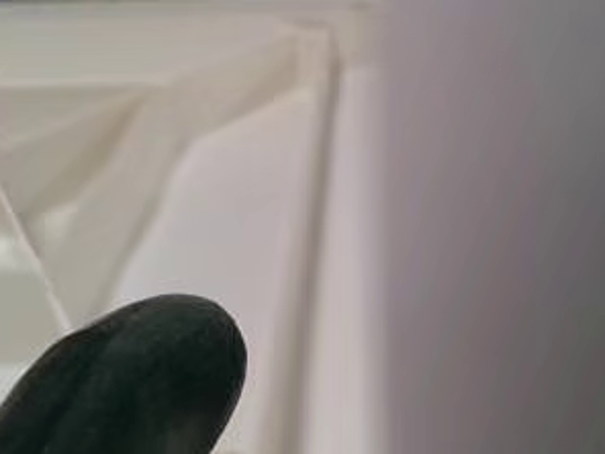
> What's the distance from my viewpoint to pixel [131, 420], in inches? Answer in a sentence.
Pixel [131, 420] sits about 2.9 in away.
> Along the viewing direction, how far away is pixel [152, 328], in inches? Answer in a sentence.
I'd estimate 3.4 in.
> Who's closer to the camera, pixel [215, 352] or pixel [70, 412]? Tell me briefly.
Pixel [70, 412], by the look of it.
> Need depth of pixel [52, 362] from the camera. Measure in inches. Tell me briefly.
Somewhere near 3.2 in.
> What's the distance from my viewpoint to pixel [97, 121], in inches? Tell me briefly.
Roughly 16.9 in from the viewpoint.
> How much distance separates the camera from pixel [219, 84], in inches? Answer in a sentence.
It's roughly 18.1 in from the lens.
